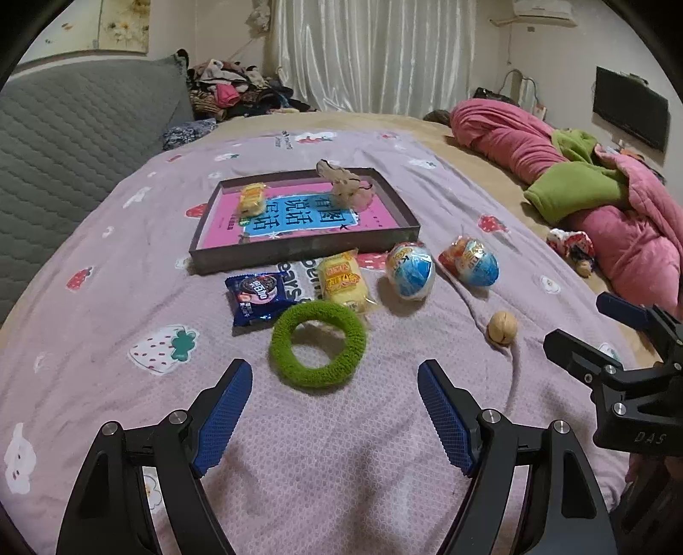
does the camera sit more than 20 cm from the spot at pixel (249, 213)
Answer yes or no.
Answer:
Yes
Distance of the spot at pixel (437, 469) relative to the spot at pixel (457, 265), in centimetres?
Answer:
About 21.7 cm
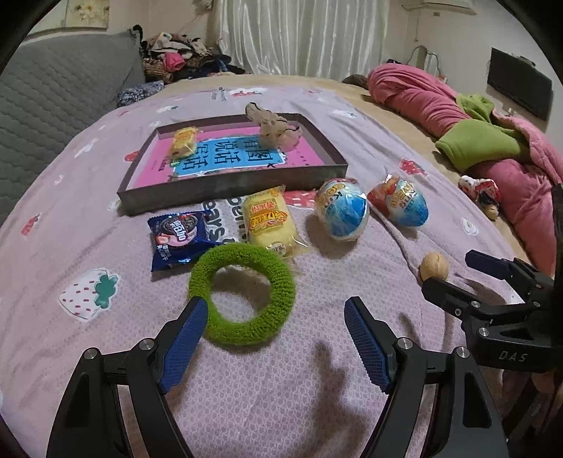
does the camera sit more than 18 cm from the spot at pixel (331, 382)
Answer yes or no.
Answer:
No
Distance of the spot at pixel (180, 171) relative to the spot at pixel (230, 377), in centimetres?
Answer:
About 28.3 cm
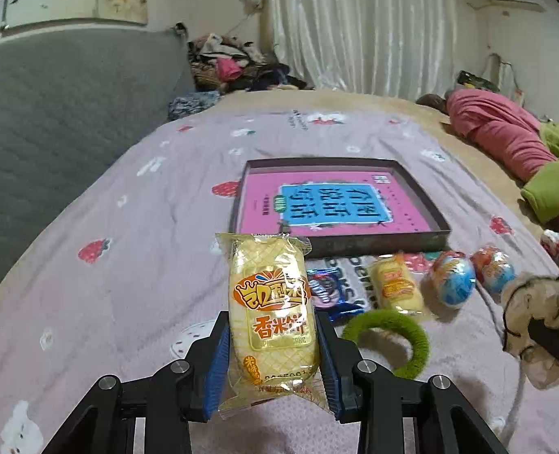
does the camera sit more than 3.4 cm from the spot at pixel (336, 372)
Answer yes or no.
Answer:
Yes
Distance of the spot at pixel (138, 184) relative to the spot at pixel (218, 369), in centimetres?
Answer:
About 51.3 cm
